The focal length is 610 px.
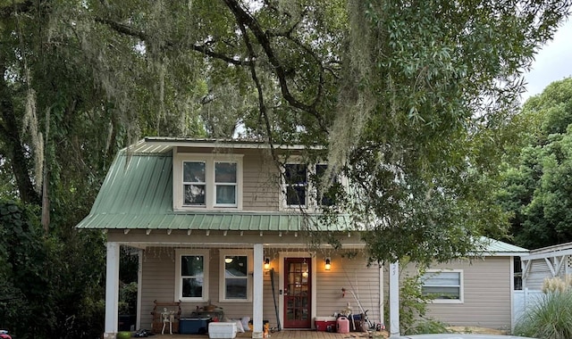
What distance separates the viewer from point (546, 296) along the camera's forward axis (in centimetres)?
1268

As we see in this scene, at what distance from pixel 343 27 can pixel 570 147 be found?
19136 mm

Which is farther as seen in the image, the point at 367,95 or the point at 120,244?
the point at 120,244

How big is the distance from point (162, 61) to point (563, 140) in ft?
67.5

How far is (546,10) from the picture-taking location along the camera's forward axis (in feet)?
21.9

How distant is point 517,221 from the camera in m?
28.5

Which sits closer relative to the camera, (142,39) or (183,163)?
(142,39)

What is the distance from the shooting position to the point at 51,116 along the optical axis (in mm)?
13781

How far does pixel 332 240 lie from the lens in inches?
381

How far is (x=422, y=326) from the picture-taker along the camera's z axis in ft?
44.7

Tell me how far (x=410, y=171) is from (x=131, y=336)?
827 centimetres

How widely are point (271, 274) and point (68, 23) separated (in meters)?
8.16

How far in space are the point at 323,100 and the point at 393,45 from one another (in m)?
3.06

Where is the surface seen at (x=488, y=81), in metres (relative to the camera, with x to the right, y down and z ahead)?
(2.31, -1.00, 7.00)

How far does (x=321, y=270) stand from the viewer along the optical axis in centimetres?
1523

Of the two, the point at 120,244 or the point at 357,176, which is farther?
the point at 120,244

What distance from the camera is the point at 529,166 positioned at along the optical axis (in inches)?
1094

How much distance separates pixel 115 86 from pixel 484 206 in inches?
236

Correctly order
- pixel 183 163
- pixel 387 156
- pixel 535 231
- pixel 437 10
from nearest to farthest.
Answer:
pixel 437 10, pixel 387 156, pixel 183 163, pixel 535 231

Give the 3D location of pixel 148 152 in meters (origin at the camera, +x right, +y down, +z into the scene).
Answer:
(-3.48, -0.44, 15.56)

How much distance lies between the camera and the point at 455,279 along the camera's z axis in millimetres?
17391

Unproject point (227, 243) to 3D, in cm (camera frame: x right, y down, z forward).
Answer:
(-124, 156, 1302)

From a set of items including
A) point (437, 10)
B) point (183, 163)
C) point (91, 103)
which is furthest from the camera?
point (183, 163)
